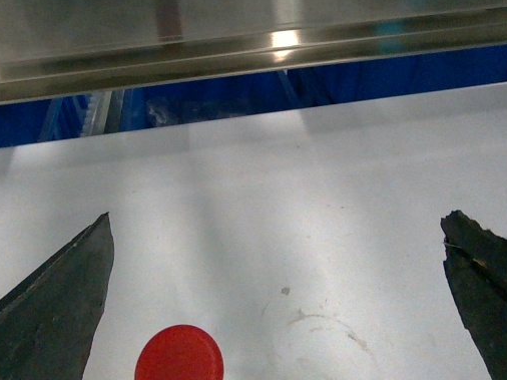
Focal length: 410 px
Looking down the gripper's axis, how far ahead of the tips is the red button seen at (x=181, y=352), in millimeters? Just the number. 28
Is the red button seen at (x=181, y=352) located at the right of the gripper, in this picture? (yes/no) No.
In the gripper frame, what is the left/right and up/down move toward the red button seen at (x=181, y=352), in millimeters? 33 left, 90 down
